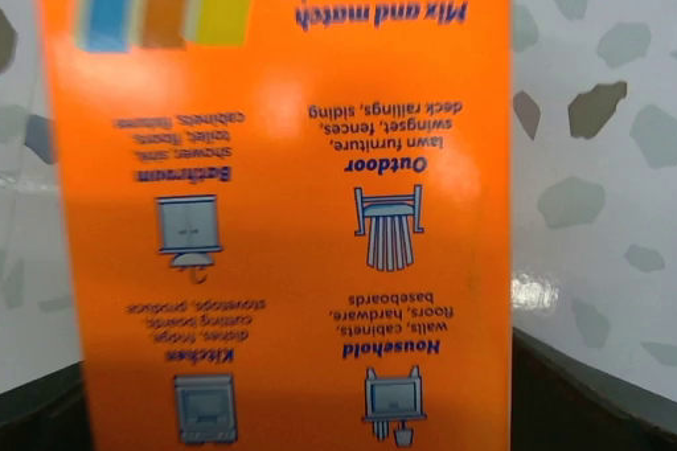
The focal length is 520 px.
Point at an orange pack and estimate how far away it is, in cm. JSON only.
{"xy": [283, 117], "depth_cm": 8.1}
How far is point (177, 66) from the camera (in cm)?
7.9
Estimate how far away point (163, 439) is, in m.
0.086
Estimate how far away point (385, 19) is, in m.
0.079
